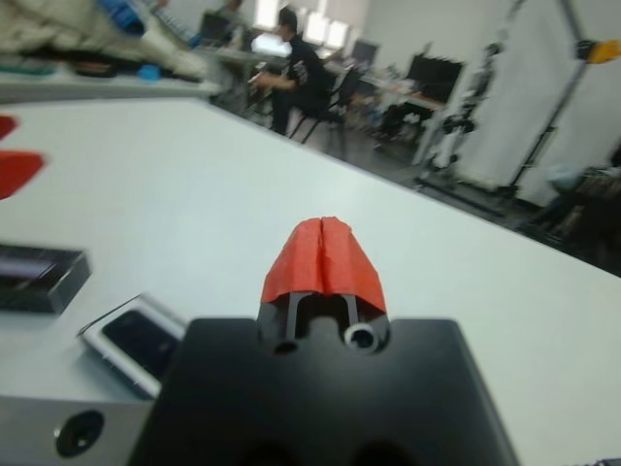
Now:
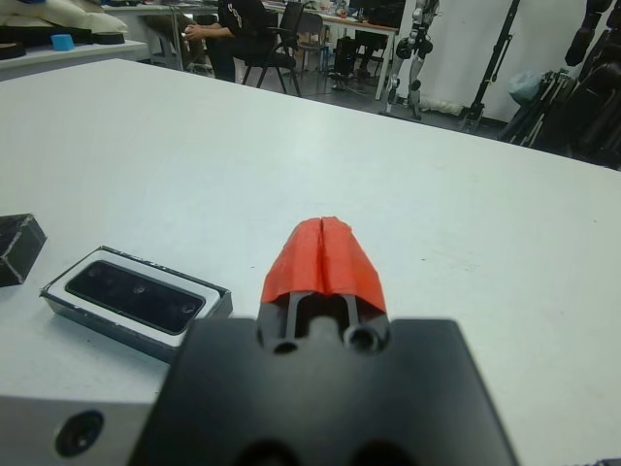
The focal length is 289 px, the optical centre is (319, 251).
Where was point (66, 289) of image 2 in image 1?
[100, 333]
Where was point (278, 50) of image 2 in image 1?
[331, 109]
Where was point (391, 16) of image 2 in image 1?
[440, 94]
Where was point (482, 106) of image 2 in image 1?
[516, 188]
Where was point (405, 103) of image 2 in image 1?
[441, 172]
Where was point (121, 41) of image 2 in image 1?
[200, 79]
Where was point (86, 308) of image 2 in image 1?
[113, 358]
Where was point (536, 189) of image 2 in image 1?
[561, 301]
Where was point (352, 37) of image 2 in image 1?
[401, 106]
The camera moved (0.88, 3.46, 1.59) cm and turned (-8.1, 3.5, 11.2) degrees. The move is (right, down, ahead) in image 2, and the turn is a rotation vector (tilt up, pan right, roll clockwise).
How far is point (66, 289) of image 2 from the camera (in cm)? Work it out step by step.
In image 1: (100, 333)
Lens distortion: small
Without the rotation = (100, 333) rotated by (8.1, -3.5, -11.2) degrees = (97, 336)
Parallax in y = 336 - 289 = 47 px
Pixels from centre = 336 - 251 = 85 px
Depth = (focal length × move down - pixels from centre × move ahead) / parallax = (289 × 3.46 - 85 × 1.59) / 47 = (999.94 - 135.15) / 47 = 864.79 / 47 = 18.4 cm
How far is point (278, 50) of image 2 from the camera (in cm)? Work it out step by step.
In image 1: (331, 109)
Lens distortion: small
Without the rotation = (331, 109) rotated by (8.1, -3.5, -11.2) degrees = (279, 56)
Parallax in y = 56 - 50 = 6 px, too small to triangulate
Depth by eye ≈ 284.9 cm
